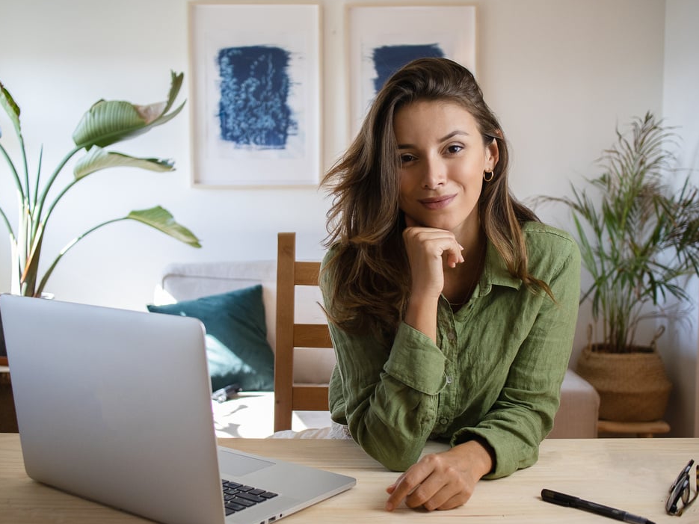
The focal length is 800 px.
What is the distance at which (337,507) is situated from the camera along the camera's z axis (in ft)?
3.37

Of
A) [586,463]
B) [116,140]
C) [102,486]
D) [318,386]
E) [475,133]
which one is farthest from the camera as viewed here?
[116,140]

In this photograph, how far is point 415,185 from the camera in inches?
56.4

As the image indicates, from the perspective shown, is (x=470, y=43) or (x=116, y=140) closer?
(x=116, y=140)

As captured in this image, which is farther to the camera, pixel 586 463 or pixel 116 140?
pixel 116 140

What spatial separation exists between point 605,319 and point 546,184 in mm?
652

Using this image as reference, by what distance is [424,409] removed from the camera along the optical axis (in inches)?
49.7

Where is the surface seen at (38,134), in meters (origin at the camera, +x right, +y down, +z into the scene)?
(-1.37, -0.56, 3.52)

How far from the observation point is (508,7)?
11.7 feet

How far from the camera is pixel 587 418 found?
281cm

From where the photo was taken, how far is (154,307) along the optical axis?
3.07 metres

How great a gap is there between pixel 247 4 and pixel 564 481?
287cm

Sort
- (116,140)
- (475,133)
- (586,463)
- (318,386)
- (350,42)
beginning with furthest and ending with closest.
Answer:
(350,42) > (116,140) > (318,386) > (475,133) > (586,463)

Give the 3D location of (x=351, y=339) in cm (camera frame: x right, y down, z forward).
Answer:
(0, 14, 141)

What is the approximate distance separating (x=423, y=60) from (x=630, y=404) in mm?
2255

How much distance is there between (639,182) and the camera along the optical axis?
3299 millimetres

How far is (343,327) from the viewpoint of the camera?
1420mm

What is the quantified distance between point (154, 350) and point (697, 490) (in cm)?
72

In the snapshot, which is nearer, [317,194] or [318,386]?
[318,386]

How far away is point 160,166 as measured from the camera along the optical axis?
3.01 m

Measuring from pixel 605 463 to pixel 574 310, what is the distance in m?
0.34

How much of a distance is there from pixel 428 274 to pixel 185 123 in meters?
2.48

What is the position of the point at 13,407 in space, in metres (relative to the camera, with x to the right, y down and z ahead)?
(-1.23, 0.53, 2.92)
